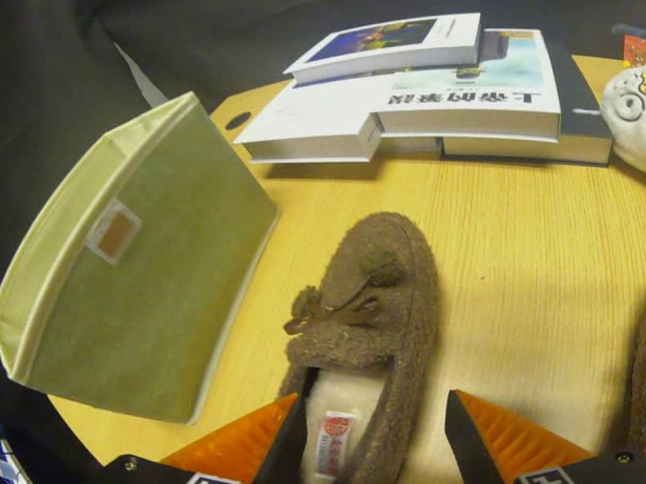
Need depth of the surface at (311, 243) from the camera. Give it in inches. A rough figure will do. 13 in
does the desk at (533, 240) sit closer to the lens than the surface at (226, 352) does yep
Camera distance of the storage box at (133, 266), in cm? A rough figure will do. 22 cm
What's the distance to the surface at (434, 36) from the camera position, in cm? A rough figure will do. 31 cm
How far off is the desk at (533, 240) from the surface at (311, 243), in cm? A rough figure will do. 20 cm
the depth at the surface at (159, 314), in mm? 240 mm
